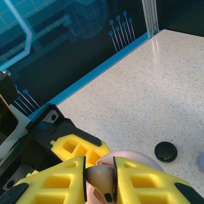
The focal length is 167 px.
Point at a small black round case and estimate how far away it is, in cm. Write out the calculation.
Pixel: (166, 151)
Edges: (165, 141), (165, 162)
Size in pixels = 162 - 141 = 21 px
True size: about 4.6 cm
Distance from the camera = focal length * true size / size in pixels = 167 * 4.6 / 21 = 36.6 cm
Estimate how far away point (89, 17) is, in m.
0.64
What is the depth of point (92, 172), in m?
0.08
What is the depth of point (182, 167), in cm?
35.6
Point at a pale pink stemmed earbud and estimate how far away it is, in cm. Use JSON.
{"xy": [101, 183], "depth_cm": 8.0}
